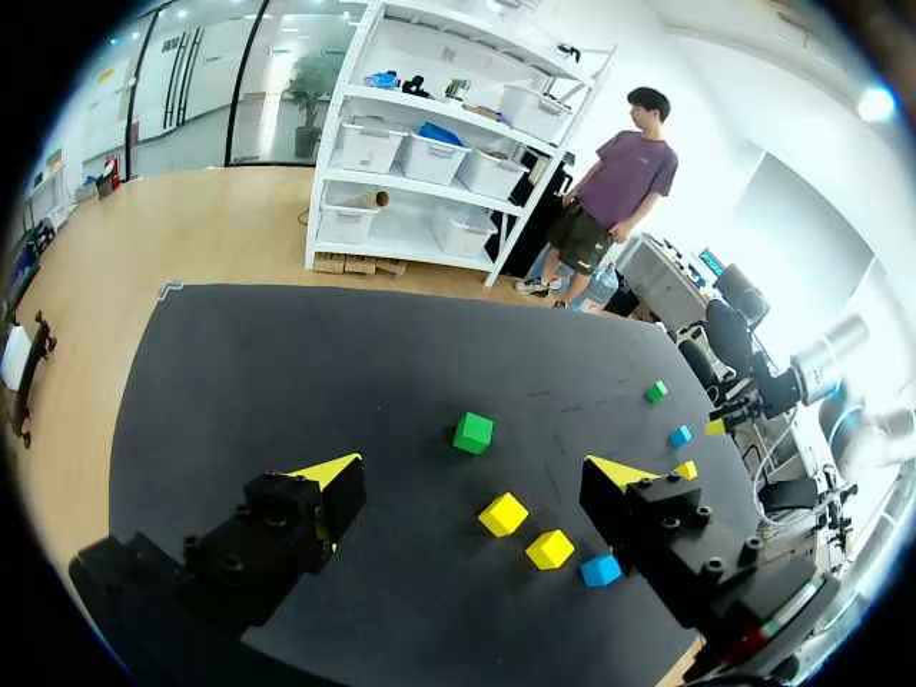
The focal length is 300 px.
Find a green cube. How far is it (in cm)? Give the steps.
Position in the image: (475, 430)
Endpoints: (468, 451), (480, 416)
Apparent span = √((480 − 468)² + (451 − 416)²) = 37 px
True span ≈ 3.9 cm
Depth = focal length × true span ÷ apparent span = 300 × 3.9 ÷ 37 = 31.6 cm
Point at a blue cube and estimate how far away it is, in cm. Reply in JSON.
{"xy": [603, 568], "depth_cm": 23.0}
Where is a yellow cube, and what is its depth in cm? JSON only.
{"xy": [504, 514], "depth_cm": 24.5}
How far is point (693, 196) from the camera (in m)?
2.111
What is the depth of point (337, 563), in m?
0.183
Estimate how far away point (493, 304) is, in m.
0.502
